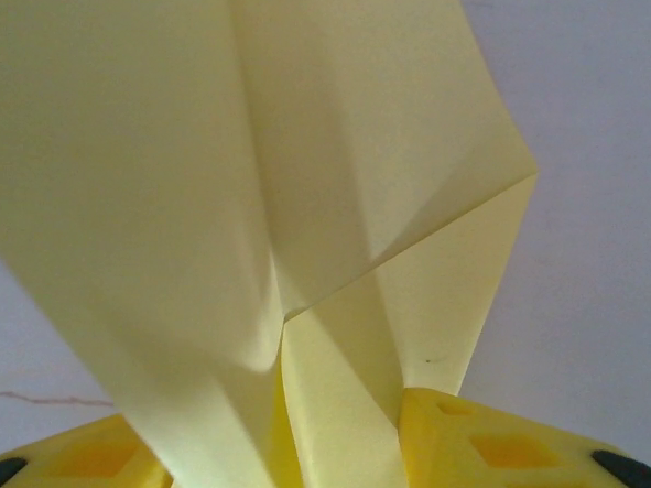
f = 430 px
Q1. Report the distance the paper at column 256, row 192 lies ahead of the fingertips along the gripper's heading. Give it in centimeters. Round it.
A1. 1 centimeter forward.

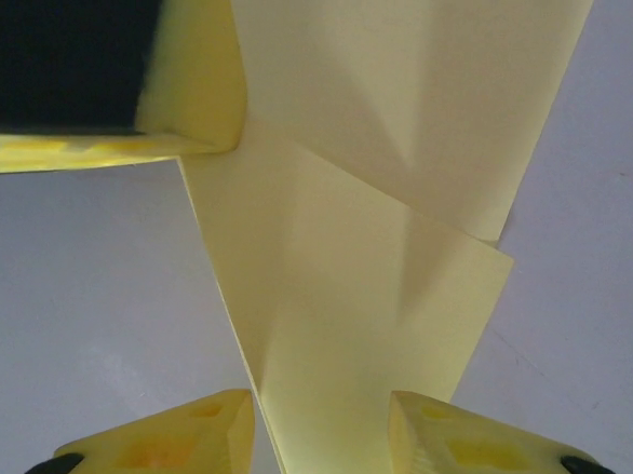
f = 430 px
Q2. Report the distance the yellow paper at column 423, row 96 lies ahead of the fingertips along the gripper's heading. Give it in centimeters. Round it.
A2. 5 centimeters forward.

